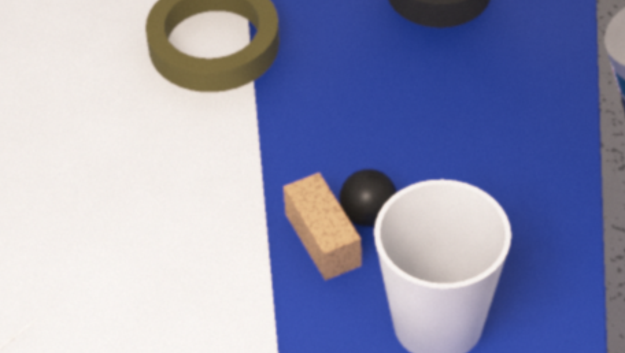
Between the surface at (606,108) and the ball near (366,196), the nearer to the camera turns out to be the ball near (366,196).
The camera is separated from the box near (322,226) by one hundred sixteen centimetres.
The photo places the cup near (442,252) at a depth of one hundred thirteen centimetres.
The surface at (287,192) has a depth from the camera of one hundred eighteen centimetres.
The surface at (126,293) sits one hundred seventeen centimetres from the camera.
